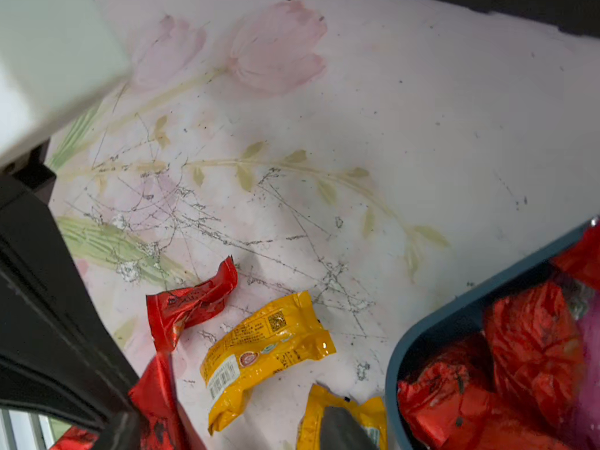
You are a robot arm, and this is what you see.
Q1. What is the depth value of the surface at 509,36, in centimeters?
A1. 37.5 centimeters

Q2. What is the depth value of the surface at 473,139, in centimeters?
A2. 35.2 centimeters

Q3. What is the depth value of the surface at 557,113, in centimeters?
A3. 35.0 centimeters

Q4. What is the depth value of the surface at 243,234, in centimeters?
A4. 35.0 centimeters

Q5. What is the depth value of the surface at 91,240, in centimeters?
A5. 36.8 centimeters

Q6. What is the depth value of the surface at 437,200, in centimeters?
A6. 34.1 centimeters

